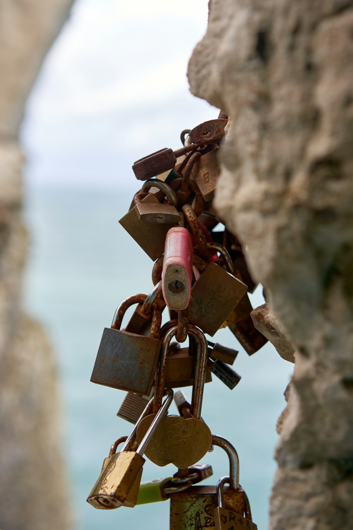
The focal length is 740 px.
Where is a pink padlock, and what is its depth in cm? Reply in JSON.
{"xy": [177, 268], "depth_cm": 43.8}
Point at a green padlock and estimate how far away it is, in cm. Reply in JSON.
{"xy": [152, 491], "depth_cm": 53.2}
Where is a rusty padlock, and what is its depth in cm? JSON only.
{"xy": [129, 353], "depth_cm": 49.7}
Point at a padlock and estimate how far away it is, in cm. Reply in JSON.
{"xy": [177, 428], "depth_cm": 49.8}
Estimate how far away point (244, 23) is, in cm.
34.3
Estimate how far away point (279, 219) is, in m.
0.337
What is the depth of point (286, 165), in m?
0.334
